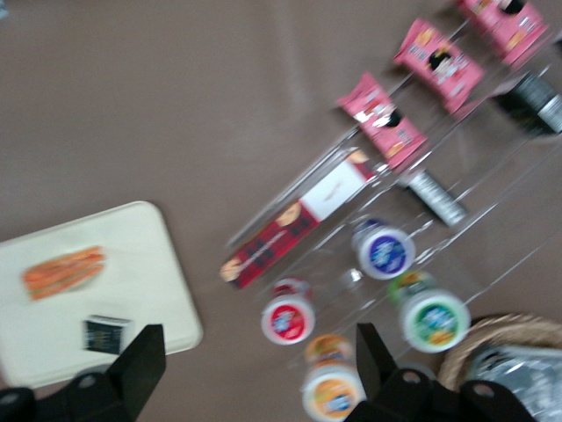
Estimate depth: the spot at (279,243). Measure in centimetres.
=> 43.6 cm
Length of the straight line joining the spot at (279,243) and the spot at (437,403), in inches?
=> 13.7 in
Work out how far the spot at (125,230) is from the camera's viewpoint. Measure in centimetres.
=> 56.3 cm
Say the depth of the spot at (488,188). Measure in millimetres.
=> 514 mm
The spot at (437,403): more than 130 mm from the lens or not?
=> No
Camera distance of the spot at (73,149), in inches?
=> 21.7 in
